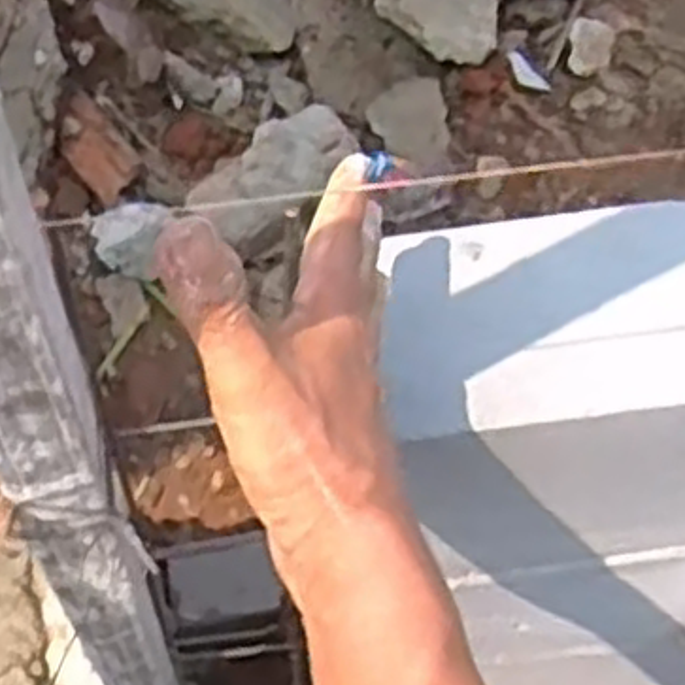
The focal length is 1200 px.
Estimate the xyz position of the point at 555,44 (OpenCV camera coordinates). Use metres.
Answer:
(0.241, -0.337, 1.354)

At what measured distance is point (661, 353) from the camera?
0.52 meters

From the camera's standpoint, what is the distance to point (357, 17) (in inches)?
51.96

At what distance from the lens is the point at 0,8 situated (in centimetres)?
112.8

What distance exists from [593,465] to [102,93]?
852 millimetres

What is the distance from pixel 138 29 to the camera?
1.23 m

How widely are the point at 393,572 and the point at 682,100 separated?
111.3cm

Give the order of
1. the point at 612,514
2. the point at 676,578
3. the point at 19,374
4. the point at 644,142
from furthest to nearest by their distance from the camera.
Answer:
the point at 644,142
the point at 676,578
the point at 612,514
the point at 19,374

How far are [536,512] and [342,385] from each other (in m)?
0.27

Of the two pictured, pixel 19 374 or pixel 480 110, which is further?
pixel 480 110

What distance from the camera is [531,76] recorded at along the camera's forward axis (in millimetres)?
1349

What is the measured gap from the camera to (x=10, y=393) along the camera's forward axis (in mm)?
331

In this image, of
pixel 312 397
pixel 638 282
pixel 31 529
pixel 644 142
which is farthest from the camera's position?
pixel 644 142

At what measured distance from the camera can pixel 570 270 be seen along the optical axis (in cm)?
54.1

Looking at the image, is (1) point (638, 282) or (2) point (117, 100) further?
(2) point (117, 100)

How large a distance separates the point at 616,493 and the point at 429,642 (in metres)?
0.28

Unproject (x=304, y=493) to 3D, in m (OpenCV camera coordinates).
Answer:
(-0.011, 0.045, 0.362)

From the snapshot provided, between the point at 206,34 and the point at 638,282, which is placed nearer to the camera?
the point at 638,282

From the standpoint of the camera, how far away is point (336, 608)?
359 mm

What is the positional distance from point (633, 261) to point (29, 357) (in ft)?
1.03

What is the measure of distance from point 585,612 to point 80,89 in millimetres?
780

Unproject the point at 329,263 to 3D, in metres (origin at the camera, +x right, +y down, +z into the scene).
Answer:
(-0.005, -0.027, 0.410)

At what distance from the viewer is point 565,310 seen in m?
0.53
